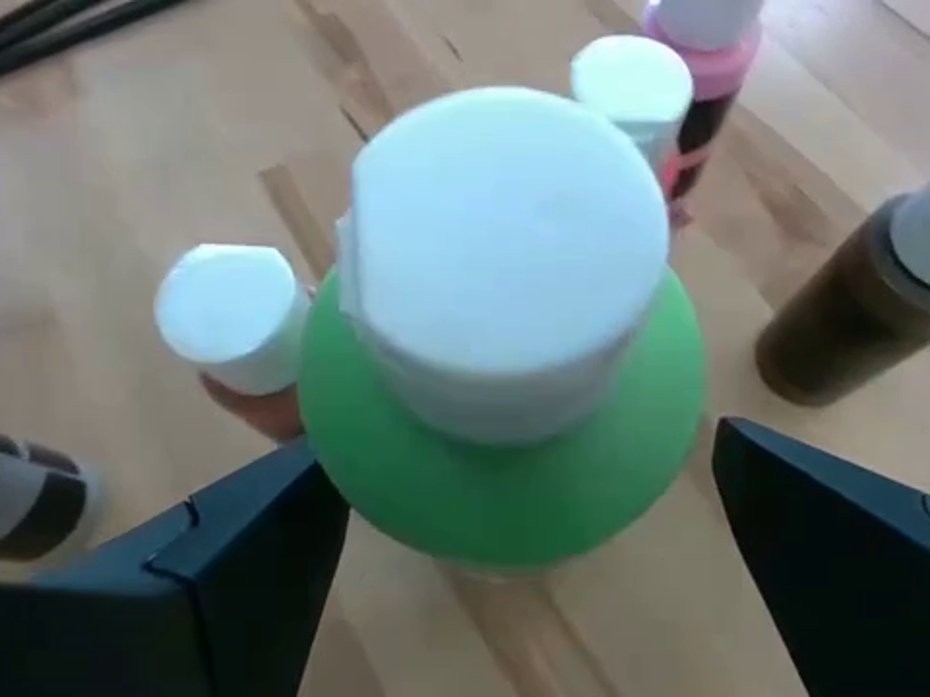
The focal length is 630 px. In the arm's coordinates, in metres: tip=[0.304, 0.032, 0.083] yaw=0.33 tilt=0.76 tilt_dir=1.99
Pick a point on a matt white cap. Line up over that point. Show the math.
Matt white cap: at (504, 242)
Where the gripper would land: (551, 449)
Error right in the image ≈ -0.004 m
Error up in the image ≈ 0.004 m
Image right, in the arm's axes = (cos(yaw), sin(yaw)) = (cos(0.33), sin(0.33)) = (0.946, 0.324)
Image up, in the arm's axes = (-sin(yaw), cos(yaw)) = (-0.324, 0.946)
Move = error right × image right + error up × image up = -0.004 × (0.946, 0.324) + 0.004 × (-0.324, 0.946) = (-0.005, 0.002) m
Goal = tip + move = (0.304, 0.032) + (-0.005, 0.002) = (0.299, 0.034) m
Length of the move = √((-0.005)² + 0.002²) = 0.005 m
Lined up to begin with (within 0.02 m)? 0.005 < 0.02, so yes
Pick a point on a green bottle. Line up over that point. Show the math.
Green bottle: at (504, 436)
Where the gripper would land: (551, 449)
Error right in the image ≈ -0.006 m
Error up in the image ≈ -0.008 m (as if seen from straight overhead; perspective puts the point's pixel above the landing spot)
Image right, in the arm's axes = (cos(yaw), sin(yaw)) = (cos(0.33), sin(0.33)) = (0.946, 0.324)
Image up, in the arm's axes = (-sin(yaw), cos(yaw)) = (-0.324, 0.946)
Move = error right × image right + error up × image up = -0.006 × (0.946, 0.324) + (-0.008) × (-0.324, 0.946) = (-0.003, -0.010) m
Goal = tip + move = (0.304, 0.032) + (-0.003, -0.010) = (0.301, 0.022) m
Length of the move = √((-0.003)² + (-0.010)²) = 0.010 m
Lined up to begin with (within 0.02 m)? 0.010 < 0.02, so yes
